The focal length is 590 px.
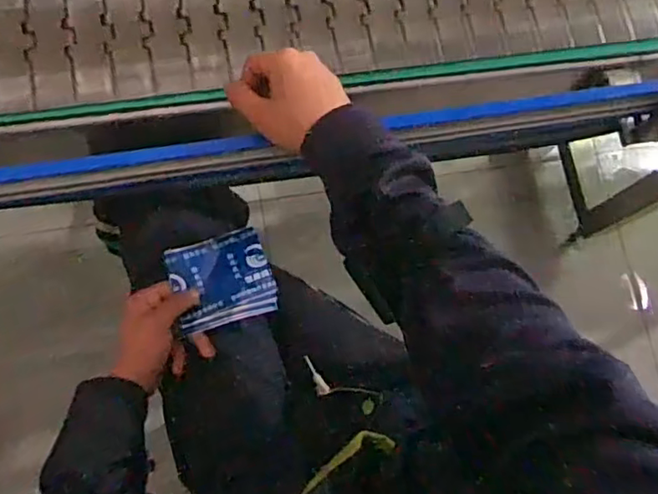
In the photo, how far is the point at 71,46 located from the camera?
2.039 ft

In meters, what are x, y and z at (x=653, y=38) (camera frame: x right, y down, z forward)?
(0.391, -0.250, 0.700)

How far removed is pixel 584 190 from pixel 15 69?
3.641 feet

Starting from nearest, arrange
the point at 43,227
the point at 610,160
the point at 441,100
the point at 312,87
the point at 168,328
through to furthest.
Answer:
the point at 312,87 < the point at 168,328 < the point at 441,100 < the point at 43,227 < the point at 610,160

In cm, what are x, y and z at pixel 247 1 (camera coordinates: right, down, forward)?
(-8.9, -26.9, 64.8)

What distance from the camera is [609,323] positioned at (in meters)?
1.36

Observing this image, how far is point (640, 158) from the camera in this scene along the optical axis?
4.684ft

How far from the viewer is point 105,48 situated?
0.62 meters

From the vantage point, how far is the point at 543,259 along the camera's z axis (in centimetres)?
137.5

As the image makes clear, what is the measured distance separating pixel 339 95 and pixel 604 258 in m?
1.10

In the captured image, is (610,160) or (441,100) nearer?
(441,100)

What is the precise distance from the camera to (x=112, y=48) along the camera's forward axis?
2.046 ft

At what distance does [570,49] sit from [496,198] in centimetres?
71.7

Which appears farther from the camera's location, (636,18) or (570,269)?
(570,269)

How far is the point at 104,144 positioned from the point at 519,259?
40.51 inches

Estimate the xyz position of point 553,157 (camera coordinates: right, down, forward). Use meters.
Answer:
(0.510, -0.203, 1.328)

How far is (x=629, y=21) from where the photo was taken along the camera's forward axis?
27.40 inches

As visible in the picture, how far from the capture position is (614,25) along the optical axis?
688 millimetres

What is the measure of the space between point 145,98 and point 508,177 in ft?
3.19

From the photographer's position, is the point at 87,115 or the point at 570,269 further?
the point at 570,269

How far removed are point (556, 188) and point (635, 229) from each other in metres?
0.24

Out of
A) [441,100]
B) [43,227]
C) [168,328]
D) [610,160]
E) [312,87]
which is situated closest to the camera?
[312,87]

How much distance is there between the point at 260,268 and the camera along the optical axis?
0.61 m
